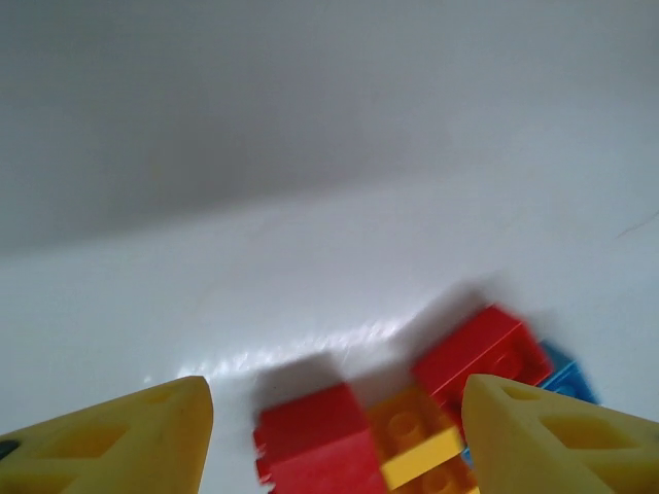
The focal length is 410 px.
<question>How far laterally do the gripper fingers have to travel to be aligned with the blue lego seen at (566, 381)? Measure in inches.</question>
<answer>right 4.0</answer>
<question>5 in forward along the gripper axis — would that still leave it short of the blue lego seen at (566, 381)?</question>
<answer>no</answer>
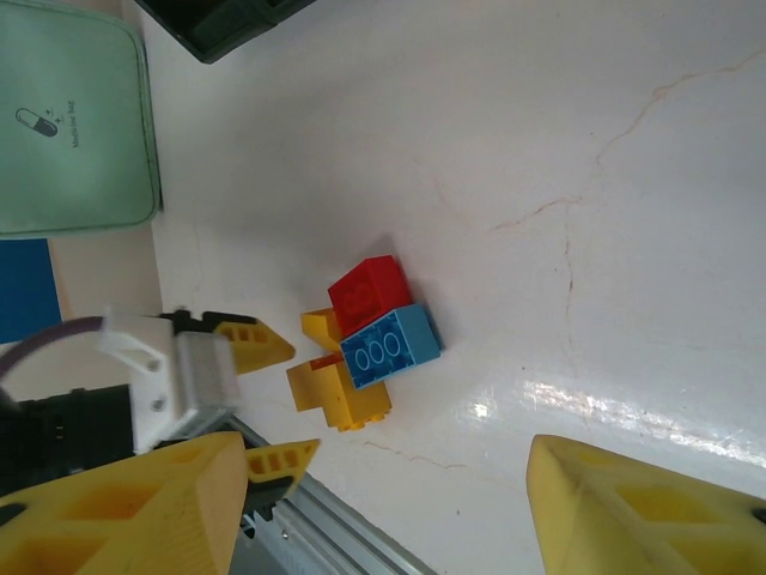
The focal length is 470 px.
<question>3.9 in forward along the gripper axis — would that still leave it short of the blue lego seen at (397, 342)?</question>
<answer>yes</answer>
